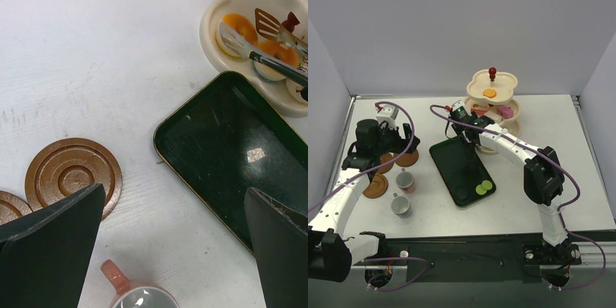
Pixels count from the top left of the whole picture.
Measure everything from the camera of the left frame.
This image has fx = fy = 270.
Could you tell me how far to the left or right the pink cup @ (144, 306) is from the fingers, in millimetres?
35 millimetres to the left.

